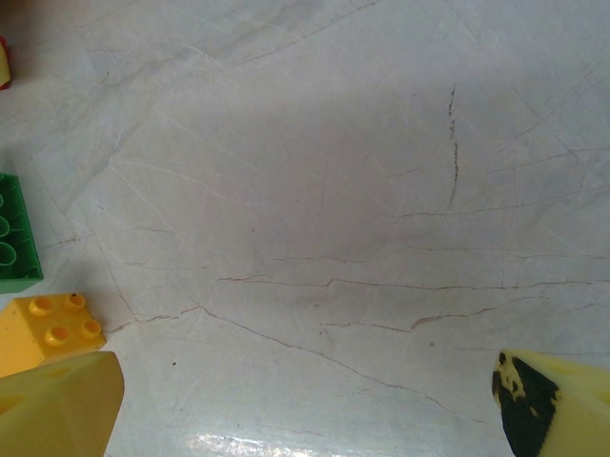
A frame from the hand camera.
- the spot at column 150, row 16 depth (from camera) (cm): 18.8
- the spot at column 157, row 205 minus the spot at column 305, row 264 depth (cm): 2.6
- distance camera to the spot at column 344, row 100 (cm): 15.1
- camera depth of the spot at column 385, row 408 (cm): 13.7
- depth of the spot at column 206, row 278 (cm): 16.6
- the spot at column 333, row 350 distance from viewpoint (cm): 14.5
- 3D distance between the spot at column 157, row 205 and the spot at column 206, row 278 (cm): 4.4
